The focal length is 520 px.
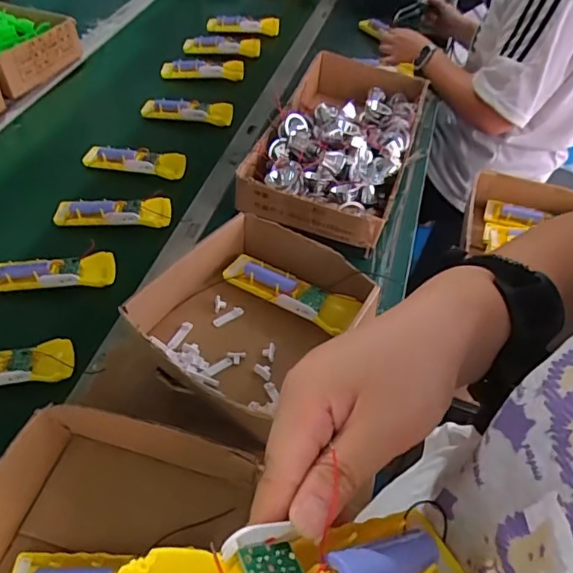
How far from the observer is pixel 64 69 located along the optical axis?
1072 millimetres

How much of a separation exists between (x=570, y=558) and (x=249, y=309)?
44.8 cm

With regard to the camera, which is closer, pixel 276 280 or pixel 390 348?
pixel 390 348

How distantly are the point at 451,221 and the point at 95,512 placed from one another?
1.038 m

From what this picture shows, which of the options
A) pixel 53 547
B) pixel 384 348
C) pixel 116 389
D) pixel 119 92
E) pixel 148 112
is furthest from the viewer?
pixel 119 92

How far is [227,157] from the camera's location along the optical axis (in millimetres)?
877

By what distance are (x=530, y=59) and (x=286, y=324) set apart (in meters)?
0.677

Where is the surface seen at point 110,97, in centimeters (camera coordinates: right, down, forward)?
(-37.6, -40.3, 111.6)

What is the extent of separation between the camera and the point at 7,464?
18.17 inches

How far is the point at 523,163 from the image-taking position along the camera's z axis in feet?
3.526

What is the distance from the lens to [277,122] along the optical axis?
829 mm

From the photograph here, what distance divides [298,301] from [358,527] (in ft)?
1.159

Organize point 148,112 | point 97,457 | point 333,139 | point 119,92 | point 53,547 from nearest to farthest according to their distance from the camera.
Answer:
point 53,547 → point 97,457 → point 333,139 → point 148,112 → point 119,92

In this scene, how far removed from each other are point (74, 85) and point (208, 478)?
918 millimetres

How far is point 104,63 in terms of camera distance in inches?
44.57

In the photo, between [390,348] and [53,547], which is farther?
[53,547]

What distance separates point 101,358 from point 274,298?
213 millimetres

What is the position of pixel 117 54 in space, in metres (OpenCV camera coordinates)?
(-0.374, -0.513, 1.158)

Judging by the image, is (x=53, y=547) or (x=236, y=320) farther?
(x=236, y=320)

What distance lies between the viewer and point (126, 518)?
1.595 feet

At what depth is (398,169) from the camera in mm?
771

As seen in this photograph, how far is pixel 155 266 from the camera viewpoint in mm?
735

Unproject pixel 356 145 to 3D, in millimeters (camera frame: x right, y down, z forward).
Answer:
(105, -212, 790)
